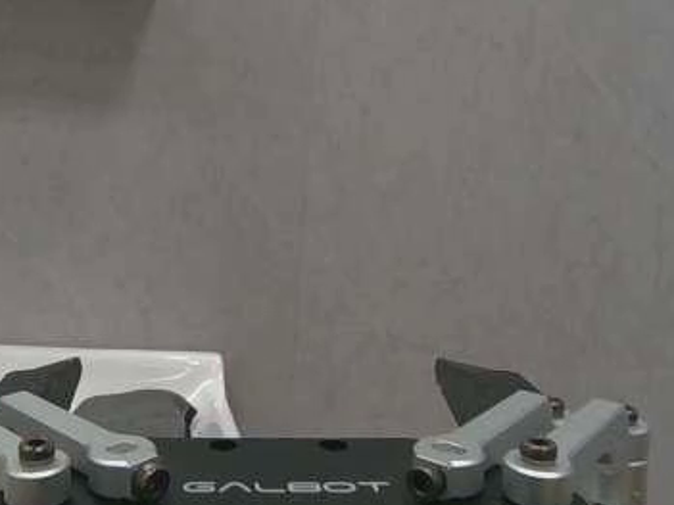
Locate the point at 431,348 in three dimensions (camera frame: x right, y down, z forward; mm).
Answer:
(97, 101, 828)

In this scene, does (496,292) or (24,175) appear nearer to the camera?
(24,175)

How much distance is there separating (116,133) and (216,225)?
0.136m

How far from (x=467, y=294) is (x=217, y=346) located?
274 mm

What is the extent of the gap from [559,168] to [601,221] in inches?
3.08

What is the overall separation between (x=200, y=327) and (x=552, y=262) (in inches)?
15.33

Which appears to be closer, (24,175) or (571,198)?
(24,175)

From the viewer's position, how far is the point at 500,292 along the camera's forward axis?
2.772 feet

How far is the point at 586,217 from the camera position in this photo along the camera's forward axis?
34.02 inches

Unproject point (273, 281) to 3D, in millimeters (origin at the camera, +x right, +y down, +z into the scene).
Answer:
(-67, 29, 773)

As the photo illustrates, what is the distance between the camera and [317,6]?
75.6 centimetres

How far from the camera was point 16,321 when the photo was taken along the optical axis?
27.71 inches

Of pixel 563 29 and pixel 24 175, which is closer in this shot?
pixel 24 175

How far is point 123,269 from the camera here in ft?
2.390

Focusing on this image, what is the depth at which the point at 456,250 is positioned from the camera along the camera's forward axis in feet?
2.709

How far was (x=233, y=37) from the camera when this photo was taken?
73.5 cm

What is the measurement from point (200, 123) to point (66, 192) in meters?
0.151

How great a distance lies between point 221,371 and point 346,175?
0.237 m

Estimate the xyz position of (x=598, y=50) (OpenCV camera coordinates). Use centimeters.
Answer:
(28.1, -22.1, 84.8)

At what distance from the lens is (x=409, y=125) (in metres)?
0.797

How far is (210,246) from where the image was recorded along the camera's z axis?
751 mm
